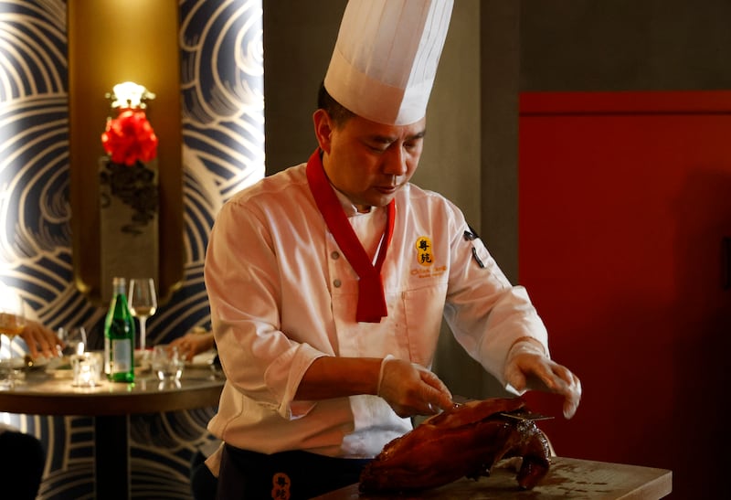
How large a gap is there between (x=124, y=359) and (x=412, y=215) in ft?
6.23

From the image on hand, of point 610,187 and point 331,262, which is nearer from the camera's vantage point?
point 331,262

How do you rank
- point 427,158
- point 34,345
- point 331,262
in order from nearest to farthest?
point 331,262 < point 427,158 < point 34,345

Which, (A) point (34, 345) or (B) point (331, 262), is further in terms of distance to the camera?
(A) point (34, 345)

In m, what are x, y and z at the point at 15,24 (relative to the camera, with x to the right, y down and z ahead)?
(-1.76, -1.13, 4.98)

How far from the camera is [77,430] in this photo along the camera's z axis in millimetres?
5203

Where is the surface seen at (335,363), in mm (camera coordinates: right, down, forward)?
(-51, 194, 1707)

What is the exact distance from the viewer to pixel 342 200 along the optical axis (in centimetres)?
199

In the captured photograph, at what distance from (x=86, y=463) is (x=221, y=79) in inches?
84.0

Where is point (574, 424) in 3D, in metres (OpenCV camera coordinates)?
(0.84, 0.70, 4.00)

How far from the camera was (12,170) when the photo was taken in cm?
500

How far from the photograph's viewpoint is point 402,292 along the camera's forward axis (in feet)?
6.53

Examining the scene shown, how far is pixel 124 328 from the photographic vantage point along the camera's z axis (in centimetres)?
367

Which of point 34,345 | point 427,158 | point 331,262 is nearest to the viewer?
point 331,262

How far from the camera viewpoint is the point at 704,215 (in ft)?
13.1

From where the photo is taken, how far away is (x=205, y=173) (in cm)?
519

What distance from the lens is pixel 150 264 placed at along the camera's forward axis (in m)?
5.13

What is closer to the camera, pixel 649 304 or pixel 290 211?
pixel 290 211

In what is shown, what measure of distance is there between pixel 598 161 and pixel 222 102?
2091 mm

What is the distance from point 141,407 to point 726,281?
2.32 metres

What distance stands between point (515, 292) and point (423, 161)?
3.68 feet

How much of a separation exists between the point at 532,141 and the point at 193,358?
159cm

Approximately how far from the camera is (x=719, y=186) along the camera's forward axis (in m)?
4.00
